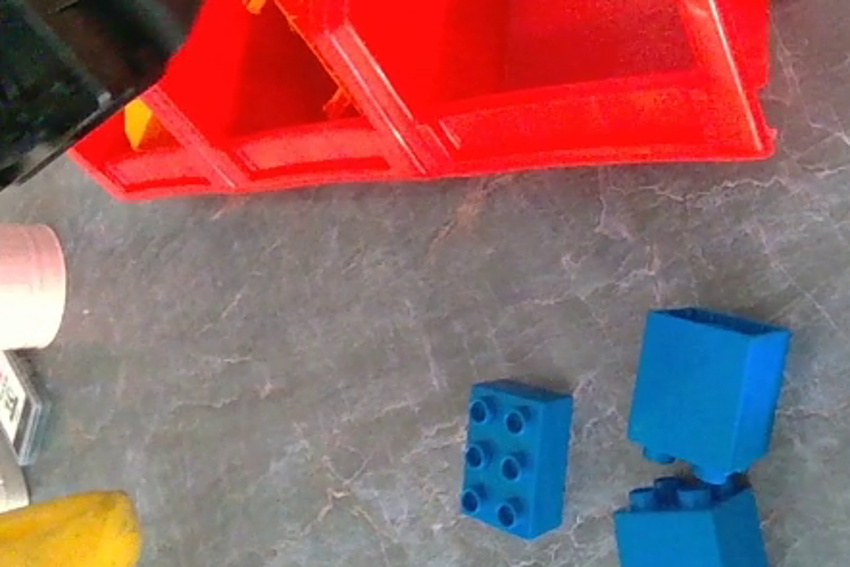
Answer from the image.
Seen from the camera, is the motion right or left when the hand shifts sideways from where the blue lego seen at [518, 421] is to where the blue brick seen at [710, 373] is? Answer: right
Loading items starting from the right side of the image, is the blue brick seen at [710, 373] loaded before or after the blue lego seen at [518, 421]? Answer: before
